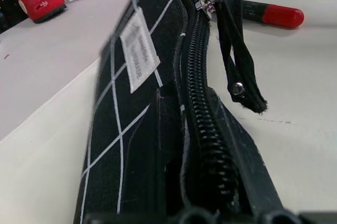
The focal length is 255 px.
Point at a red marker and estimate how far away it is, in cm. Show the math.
Location: (274, 16)
Endpoints: (270, 25), (274, 5)
Apparent span = sqrt((274 - 270)^2 + (25 - 5)^2) = 20 px
Actual span ≈ 1.9 cm
Depth = focal length * actual span / apparent span = 255 * 1.9 / 20 = 24.2 cm
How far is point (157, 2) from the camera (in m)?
0.148
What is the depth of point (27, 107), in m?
0.272
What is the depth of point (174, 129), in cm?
7.3
